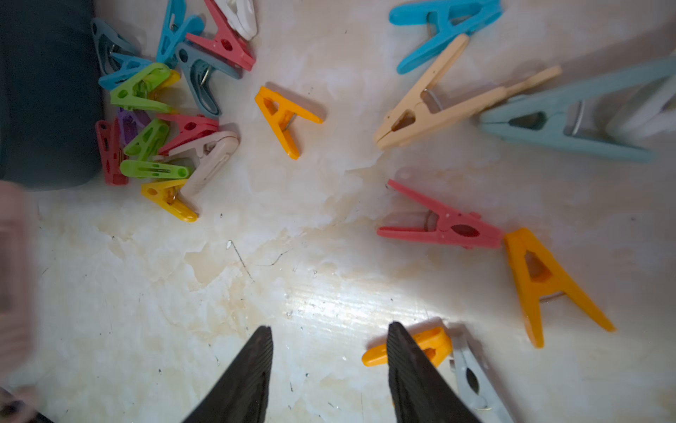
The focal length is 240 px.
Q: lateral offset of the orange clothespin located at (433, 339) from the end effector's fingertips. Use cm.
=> right by 5.4
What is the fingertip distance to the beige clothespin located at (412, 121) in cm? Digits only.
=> 10.7
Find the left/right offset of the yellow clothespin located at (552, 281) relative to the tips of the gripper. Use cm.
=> right by 9.9
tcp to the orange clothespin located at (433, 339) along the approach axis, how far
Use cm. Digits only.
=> 2.3
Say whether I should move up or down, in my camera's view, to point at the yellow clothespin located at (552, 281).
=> up
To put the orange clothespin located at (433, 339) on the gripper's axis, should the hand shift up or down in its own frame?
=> down
